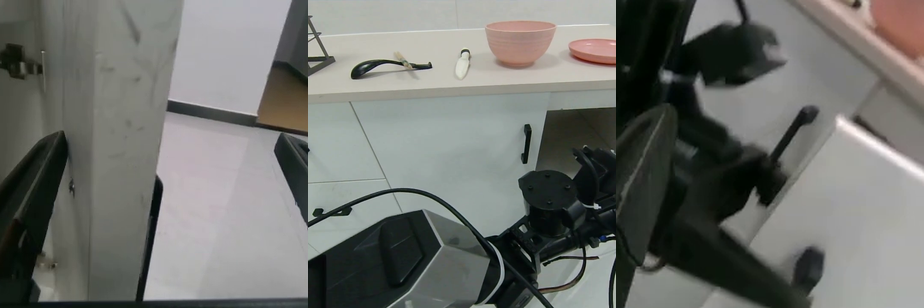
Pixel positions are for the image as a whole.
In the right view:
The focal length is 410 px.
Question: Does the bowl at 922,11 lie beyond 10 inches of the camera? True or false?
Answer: true

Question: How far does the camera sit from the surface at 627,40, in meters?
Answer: about 0.235 meters

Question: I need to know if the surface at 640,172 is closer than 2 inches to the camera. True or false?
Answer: false

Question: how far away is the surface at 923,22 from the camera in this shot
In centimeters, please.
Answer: about 44.4 centimeters

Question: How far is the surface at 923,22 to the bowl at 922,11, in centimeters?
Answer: about 1.2 centimeters

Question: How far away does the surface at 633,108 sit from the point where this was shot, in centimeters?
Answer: about 25.0 centimeters

